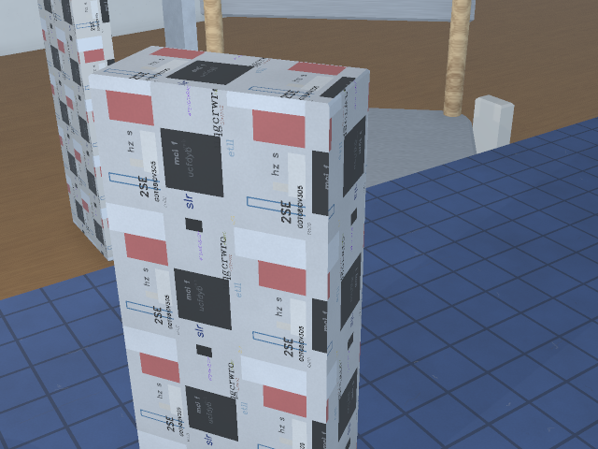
Checking the surface at (x=92, y=60) against the surface at (x=179, y=85), the farther from the camera turns out to be the surface at (x=92, y=60).
Measured from the camera, the surface at (x=434, y=43) sits behind the surface at (x=179, y=242) by 308.9 cm.
The camera is separated from the surface at (x=260, y=53) by 324.7 cm.
The Euclidean distance from the surface at (x=46, y=309) to the surface at (x=434, y=43) measures 310.3 cm.
Comparing how far the surface at (x=46, y=309) and the surface at (x=175, y=335) are from the camera, the nearer is the surface at (x=175, y=335).
The segment joining the surface at (x=179, y=85) and the surface at (x=175, y=335) has a length of 10.2 cm.
